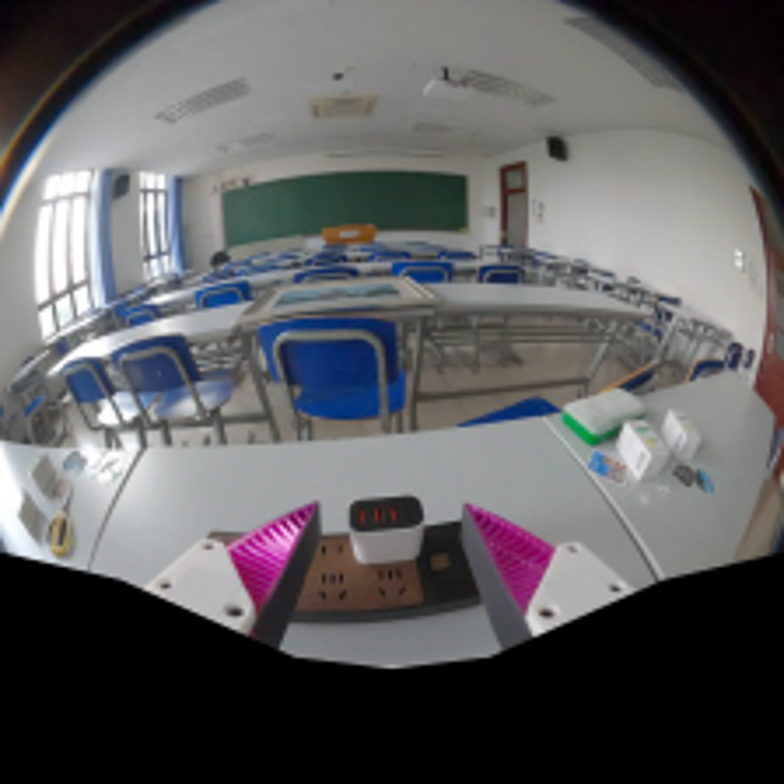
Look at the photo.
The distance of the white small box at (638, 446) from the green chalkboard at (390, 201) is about 6976 millimetres.
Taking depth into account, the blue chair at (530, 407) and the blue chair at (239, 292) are 1673 millimetres apart.
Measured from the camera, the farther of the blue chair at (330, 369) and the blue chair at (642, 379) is the blue chair at (330, 369).
